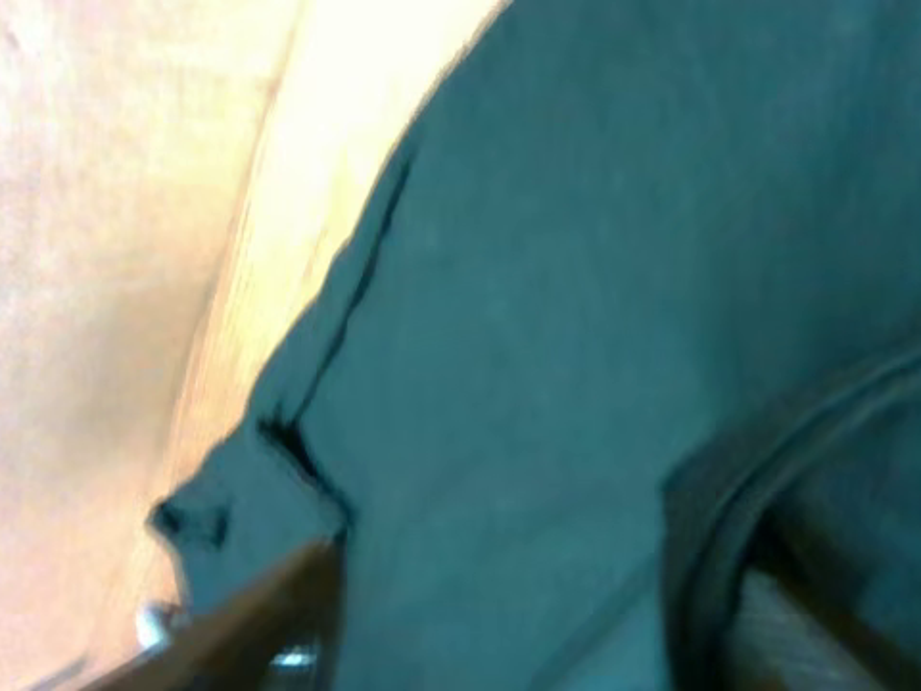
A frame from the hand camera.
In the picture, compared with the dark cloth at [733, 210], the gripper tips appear lower.
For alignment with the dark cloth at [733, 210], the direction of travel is right.
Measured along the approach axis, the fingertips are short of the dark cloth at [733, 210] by 0.112 m.
